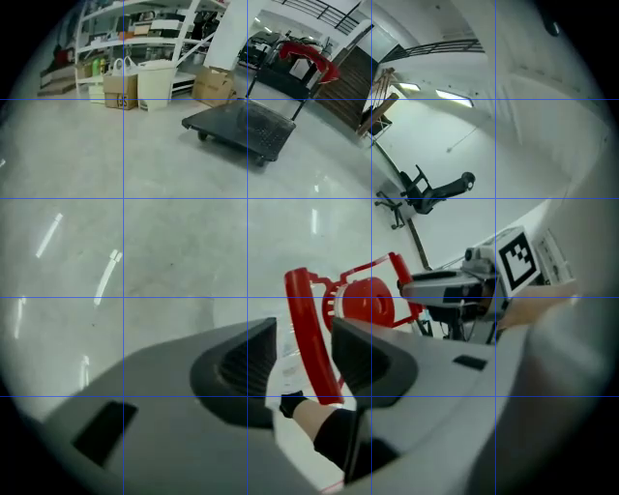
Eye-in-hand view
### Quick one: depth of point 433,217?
approx. 203.2 cm

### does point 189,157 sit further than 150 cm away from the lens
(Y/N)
N

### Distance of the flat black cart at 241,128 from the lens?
approx. 72.0 cm

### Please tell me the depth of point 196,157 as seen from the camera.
approx. 66.7 cm

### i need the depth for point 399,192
approx. 204.8 cm

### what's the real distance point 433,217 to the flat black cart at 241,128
approx. 294.3 cm

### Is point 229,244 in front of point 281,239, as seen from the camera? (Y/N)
Y

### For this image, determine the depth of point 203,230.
approx. 55.4 cm

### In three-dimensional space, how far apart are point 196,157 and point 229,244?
approx. 61.3 cm

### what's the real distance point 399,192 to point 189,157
approx. 264.9 cm

